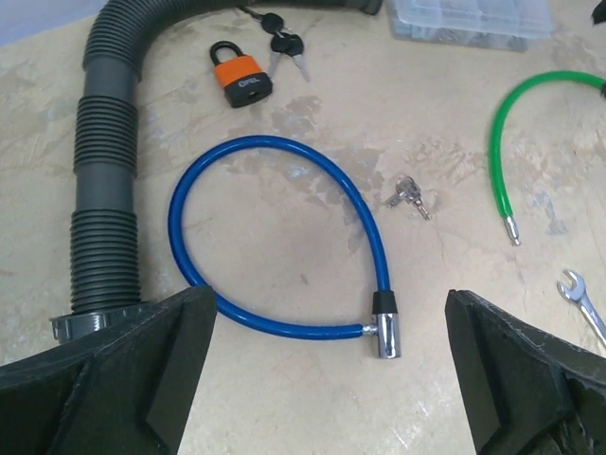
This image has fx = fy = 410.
Operator: What would you say the width of the orange padlock at (245,82) is, in m? Number only.
Robot: 0.041
Operator: If I'm looking through this camera, how far away is the small metal key at (407,190), in m? Number only.
Robot: 0.433
Operator: I'm wondering how far the small metal key at (407,190) is from the orange padlock at (245,82). (Unit: m) Number only.
Robot: 0.194
